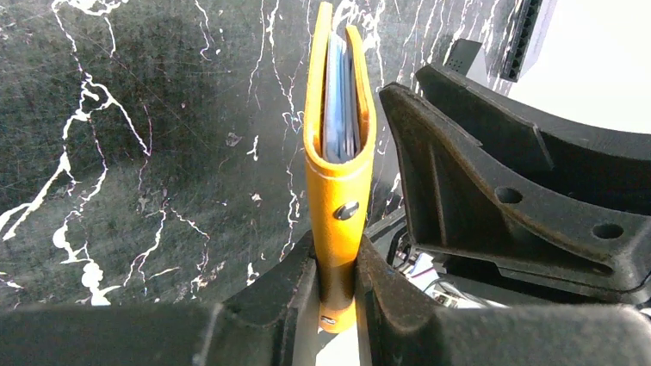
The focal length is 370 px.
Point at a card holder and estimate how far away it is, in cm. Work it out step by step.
Pixel: (339, 181)
Opposite edges: (306, 167), (372, 167)
Size in the image = 372 - 306 = 66 px
Real size ≈ 1.6 cm
Depth = focal length * real size / size in the image = 370 * 1.6 / 66 = 9.0 cm
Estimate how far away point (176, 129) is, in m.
0.17
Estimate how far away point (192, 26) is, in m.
0.15
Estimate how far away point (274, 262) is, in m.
0.28
